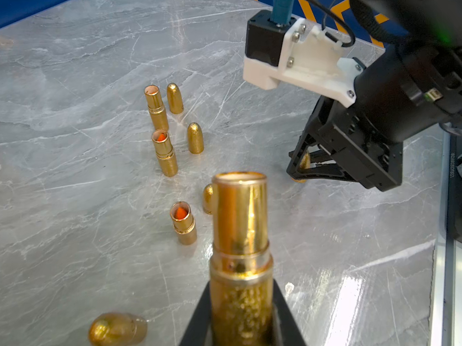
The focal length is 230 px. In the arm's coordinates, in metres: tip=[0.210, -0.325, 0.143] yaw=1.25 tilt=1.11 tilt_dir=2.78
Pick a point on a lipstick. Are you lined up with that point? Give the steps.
Lipstick: pixel (239, 243)
Going straight down, the gripper lands at: (243, 289)
Gap right in the picture ≈ -0.004 m
Gap up in the picture ≈ 0.004 m
Picture right, in the arm's axes = (cos(yaw), sin(yaw)) = (cos(1.25), sin(1.25)) = (0.315, 0.949)
Picture up, in the arm's axes = (-sin(yaw), cos(yaw)) = (-0.949, 0.315)
Move = gap right · picture right + gap up · picture up = -0.004 · (0.315, 0.949) + 0.004 · (-0.949, 0.315) = (-0.005, -0.003) m
Goal = tip + move = (0.210, -0.325) + (-0.005, -0.003) = (0.205, -0.328) m
Distance to move = √((-0.005)² + (-0.003)²) = 0.006 m
Lined up (within 0.02 m)? 0.006 < 0.02, so yes
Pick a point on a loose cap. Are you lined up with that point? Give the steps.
Loose cap: pixel (195, 138)
Going straight down, the gripper lands at: (243, 289)
Gap right in the picture ≈ -0.046 m
Gap up in the picture ≈ 0.164 m
Picture right, in the arm's axes = (cos(yaw), sin(yaw)) = (cos(1.25), sin(1.25)) = (0.315, 0.949)
Picture up, in the arm's axes = (-sin(yaw), cos(yaw)) = (-0.949, 0.315)
Move = gap right · picture right + gap up · picture up = -0.046 · (0.315, 0.949) + 0.164 · (-0.949, 0.315) = (-0.170, 0.008) m
Goal = tip + move = (0.210, -0.325) + (-0.170, 0.008) = (0.040, -0.317) m
Distance to move = √((-0.170)² + 0.008²) = 0.170 m
Lined up (within 0.02 m)? 0.170 ≥ 0.02, so no
